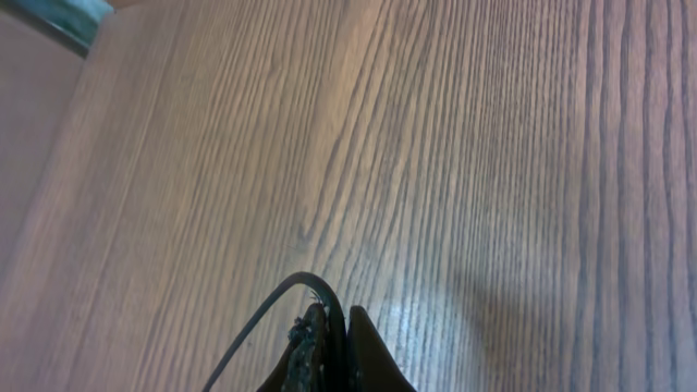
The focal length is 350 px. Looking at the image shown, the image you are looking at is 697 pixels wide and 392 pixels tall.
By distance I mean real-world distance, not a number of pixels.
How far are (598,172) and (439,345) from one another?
12.6cm

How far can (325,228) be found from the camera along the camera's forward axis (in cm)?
24.4

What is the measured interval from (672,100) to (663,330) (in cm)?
11.5

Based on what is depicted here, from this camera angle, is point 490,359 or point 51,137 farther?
point 51,137

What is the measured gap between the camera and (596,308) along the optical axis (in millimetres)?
170

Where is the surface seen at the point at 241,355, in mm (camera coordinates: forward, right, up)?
(243, -72, -111)

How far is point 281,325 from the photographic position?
237 mm

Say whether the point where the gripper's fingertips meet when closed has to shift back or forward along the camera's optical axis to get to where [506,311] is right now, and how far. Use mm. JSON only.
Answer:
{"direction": "forward", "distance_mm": 91}

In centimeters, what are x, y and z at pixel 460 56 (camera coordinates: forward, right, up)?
(23.8, 7.7, 9.3)

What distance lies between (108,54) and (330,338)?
51.3 centimetres

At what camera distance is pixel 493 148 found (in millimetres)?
212

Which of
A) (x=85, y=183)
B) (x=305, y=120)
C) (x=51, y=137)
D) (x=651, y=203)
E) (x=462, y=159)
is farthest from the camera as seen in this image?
(x=51, y=137)

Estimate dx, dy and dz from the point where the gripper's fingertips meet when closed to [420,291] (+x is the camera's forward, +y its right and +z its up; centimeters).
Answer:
(11.2, 4.4, -2.2)

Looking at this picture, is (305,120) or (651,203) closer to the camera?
(651,203)

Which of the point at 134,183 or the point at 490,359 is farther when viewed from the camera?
the point at 134,183

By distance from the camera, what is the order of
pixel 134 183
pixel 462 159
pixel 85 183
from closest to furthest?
pixel 462 159, pixel 134 183, pixel 85 183

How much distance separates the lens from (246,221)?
0.274 meters

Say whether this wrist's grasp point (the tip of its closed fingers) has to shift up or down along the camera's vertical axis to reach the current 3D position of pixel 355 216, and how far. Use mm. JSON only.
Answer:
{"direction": "up", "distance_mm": 20}

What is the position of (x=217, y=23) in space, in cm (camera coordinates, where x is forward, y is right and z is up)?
(36.1, -13.2, 17.6)

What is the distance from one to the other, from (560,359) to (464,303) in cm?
5.0

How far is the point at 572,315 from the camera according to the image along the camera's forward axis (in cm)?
17.3

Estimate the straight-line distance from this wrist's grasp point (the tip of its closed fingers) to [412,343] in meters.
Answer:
0.123

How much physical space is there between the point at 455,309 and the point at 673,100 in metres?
0.156

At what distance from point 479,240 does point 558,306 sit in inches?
1.95

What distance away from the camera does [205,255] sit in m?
0.282

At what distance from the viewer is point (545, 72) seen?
21.1 centimetres

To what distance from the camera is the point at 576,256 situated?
17.9cm
